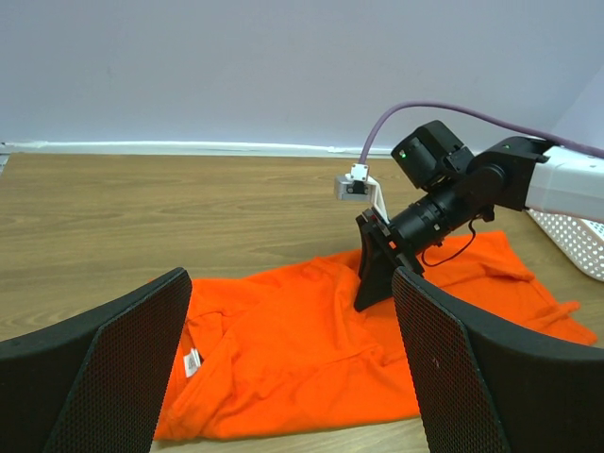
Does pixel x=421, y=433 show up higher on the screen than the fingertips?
no
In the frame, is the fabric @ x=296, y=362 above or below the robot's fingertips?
below
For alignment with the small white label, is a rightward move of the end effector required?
no
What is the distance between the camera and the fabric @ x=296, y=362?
43.8 centimetres
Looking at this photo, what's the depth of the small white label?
41.2 centimetres
